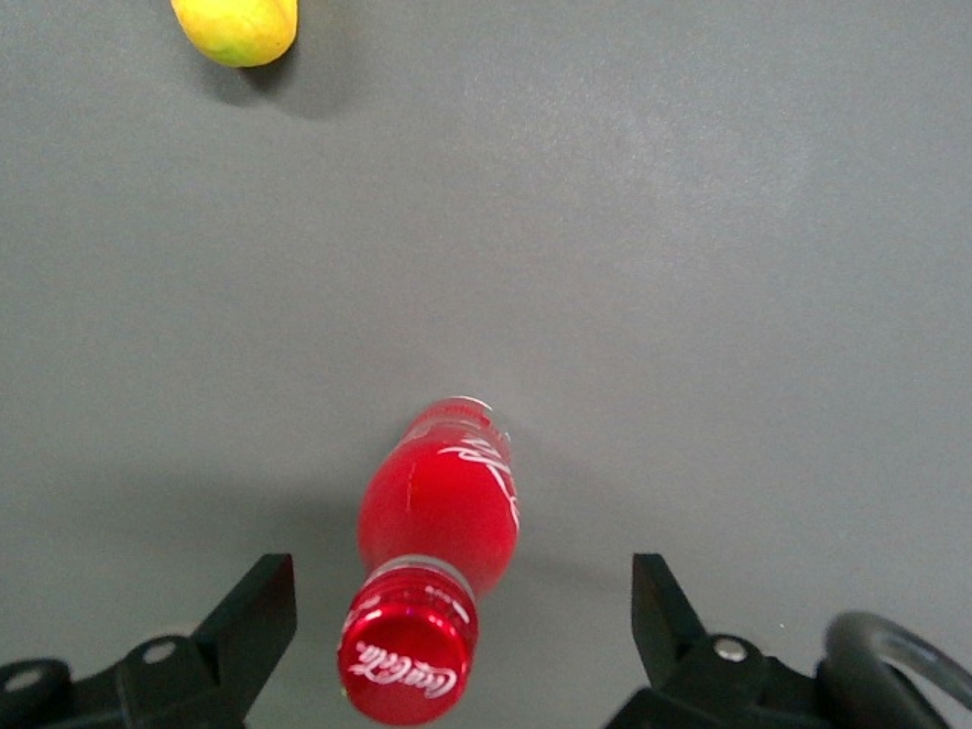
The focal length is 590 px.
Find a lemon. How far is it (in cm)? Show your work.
Position in the image: (237, 34)
Edges: (186, 33), (295, 33)
Apparent size = 295 - 186 = 109 px
Actual size: about 4.3 cm
Depth = focal length * actual size / apparent size = 590 * 4.3 / 109 = 23.3 cm
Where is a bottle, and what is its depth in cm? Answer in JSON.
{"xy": [441, 517], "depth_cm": 14.4}
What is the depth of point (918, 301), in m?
0.296
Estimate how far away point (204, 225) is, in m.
0.281
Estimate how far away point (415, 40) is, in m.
0.276
